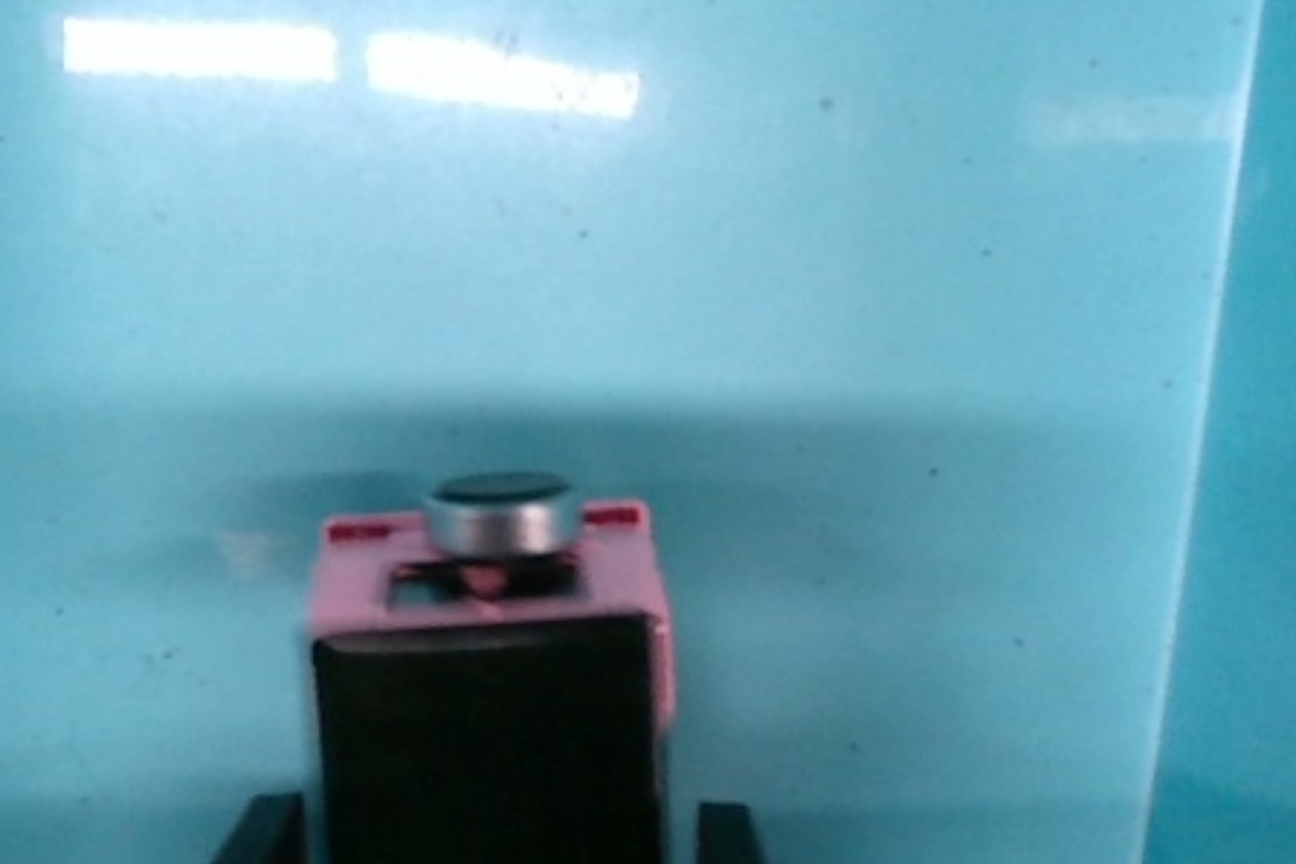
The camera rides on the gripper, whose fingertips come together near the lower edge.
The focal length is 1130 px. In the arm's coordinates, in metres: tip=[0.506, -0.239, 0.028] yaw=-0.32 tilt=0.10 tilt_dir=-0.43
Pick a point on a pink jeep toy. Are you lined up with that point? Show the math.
Pink jeep toy: pixel (485, 859)
Where the gripper would land: (507, 862)
Error right in the image ≈ -0.003 m
Error up in the image ≈ 0.016 m
Image right, in the arm's axes = (cos(yaw), sin(yaw)) = (cos(-0.32), sin(-0.32)) = (0.949, -0.315)
Image up, in the arm's axes = (-sin(yaw), cos(yaw)) = (0.315, 0.949)
Move = error right × image right + error up × image up = -0.003 × (0.949, -0.315) + 0.016 × (0.315, 0.949) = (0.002, 0.016) m
New position = tip + move = (0.506, -0.239) + (0.002, 0.016) = (0.508, -0.223) m
Distance to move = √(0.002² + 0.016²) = 0.016 m
Lined up (within 0.02 m)? 0.016 < 0.02, so yes
